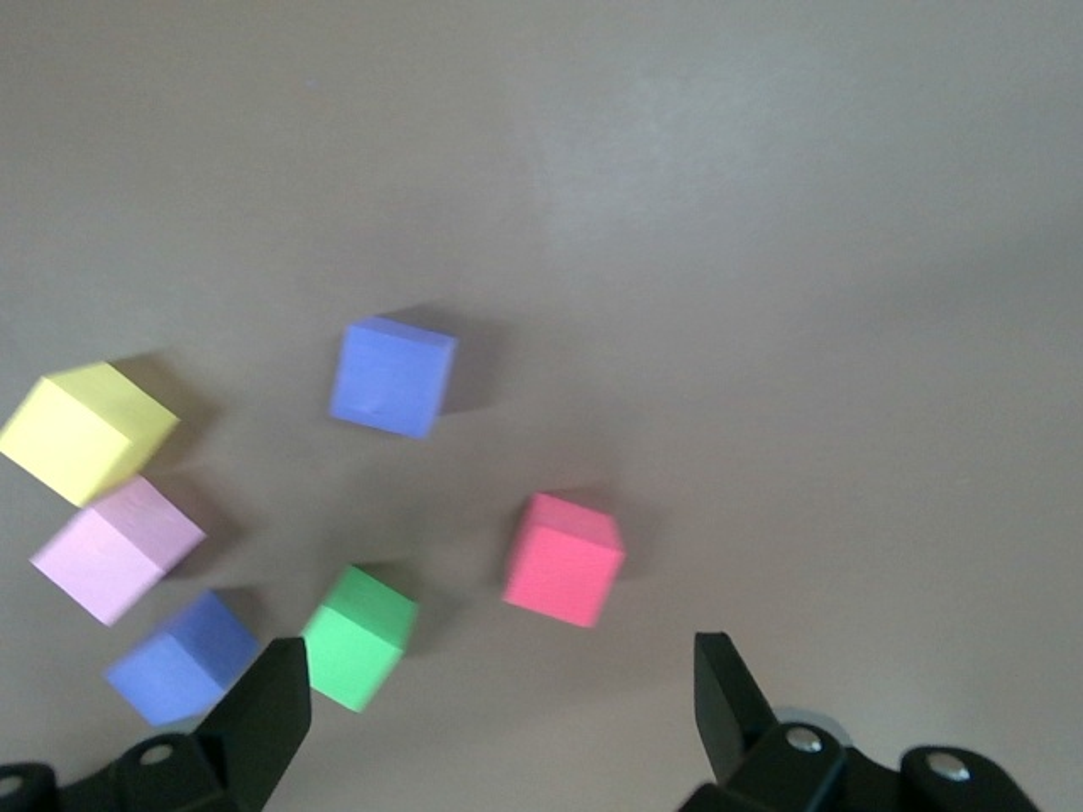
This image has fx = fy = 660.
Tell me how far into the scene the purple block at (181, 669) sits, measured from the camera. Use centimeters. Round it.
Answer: 45
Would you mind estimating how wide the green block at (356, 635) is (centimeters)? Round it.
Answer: 6
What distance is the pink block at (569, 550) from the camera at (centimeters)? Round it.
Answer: 43
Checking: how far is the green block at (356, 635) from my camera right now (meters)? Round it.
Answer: 0.44
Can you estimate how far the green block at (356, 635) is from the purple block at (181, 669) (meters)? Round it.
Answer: 0.13
